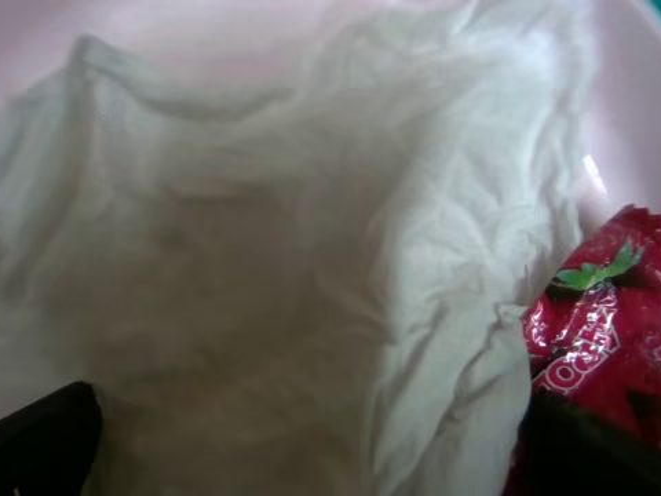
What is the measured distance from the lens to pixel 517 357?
9.0cm

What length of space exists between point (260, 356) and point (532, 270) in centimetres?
6.3

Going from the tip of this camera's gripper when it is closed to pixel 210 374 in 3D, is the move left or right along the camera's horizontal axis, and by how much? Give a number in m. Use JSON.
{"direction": "left", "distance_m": 0.023}

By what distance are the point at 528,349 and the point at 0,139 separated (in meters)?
0.118

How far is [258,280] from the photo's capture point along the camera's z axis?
10.3 cm

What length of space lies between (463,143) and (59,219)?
92mm

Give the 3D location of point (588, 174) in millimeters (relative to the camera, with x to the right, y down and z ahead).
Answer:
(59, -17, 104)

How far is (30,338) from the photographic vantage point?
0.097m

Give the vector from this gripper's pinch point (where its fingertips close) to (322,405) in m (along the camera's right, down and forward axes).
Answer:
(0.003, -0.001, 0.000)

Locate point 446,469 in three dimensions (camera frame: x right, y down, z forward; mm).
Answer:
(22, 42, 85)

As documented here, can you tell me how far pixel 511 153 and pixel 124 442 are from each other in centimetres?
10.7

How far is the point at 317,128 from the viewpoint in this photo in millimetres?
102

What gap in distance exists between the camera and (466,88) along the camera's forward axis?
3.92 inches

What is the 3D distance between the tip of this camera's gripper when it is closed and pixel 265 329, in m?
0.020

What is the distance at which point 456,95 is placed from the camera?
0.328 ft

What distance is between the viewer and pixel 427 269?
98 mm

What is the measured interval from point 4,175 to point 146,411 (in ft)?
0.197

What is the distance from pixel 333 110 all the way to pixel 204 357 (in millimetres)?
63

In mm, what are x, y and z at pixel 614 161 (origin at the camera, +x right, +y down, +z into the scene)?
(63, -19, 101)

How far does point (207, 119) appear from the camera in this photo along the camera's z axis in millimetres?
100

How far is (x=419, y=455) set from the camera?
8.7 cm
